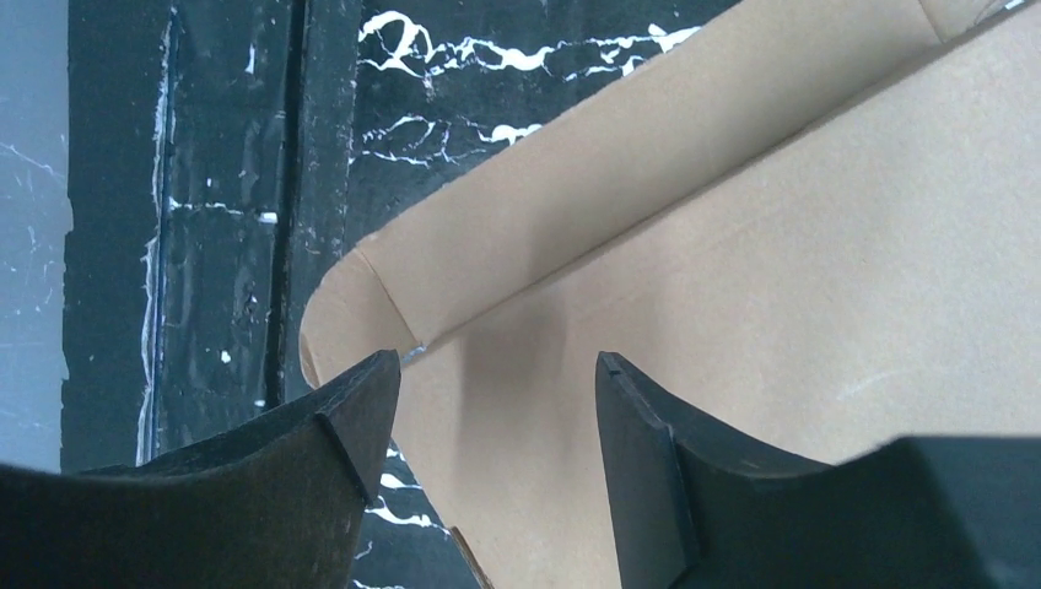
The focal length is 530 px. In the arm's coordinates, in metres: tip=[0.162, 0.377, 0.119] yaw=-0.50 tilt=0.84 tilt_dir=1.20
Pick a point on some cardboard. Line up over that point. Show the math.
Cardboard: pixel (818, 300)
Where the gripper would land: (513, 345)
Gap right in the picture: about 0.099 m
Gap up in the picture: about 0.017 m
Picture right, in the arm's axes = (cos(yaw), sin(yaw)) = (cos(-0.50), sin(-0.50)) = (0.878, -0.479)
Picture up, in the arm's axes = (-sin(yaw), cos(yaw)) = (0.479, 0.878)
Move = gap right * picture right + gap up * picture up = 0.099 * (0.878, -0.479) + 0.017 * (0.479, 0.878) = (0.095, -0.032) m
Goal = tip + move = (0.162, 0.377) + (0.095, -0.032) = (0.257, 0.345) m
Distance to move = sqrt(0.095^2 + (-0.032)^2) = 0.100 m
Already lined up (within 0.02 m)? 0.100 >= 0.02, so no
